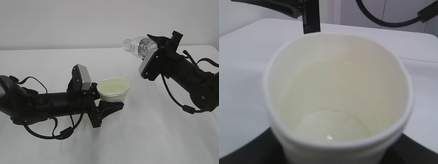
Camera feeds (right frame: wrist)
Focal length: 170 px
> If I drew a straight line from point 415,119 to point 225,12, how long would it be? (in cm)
Close to 53.4 cm.
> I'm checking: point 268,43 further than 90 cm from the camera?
No.
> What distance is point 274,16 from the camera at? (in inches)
Depth: 26.6 in.
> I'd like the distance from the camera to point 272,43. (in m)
Its depth is about 0.437 m.
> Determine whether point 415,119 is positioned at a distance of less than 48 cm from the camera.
Yes.
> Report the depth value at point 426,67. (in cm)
The depth is 34.2 cm.
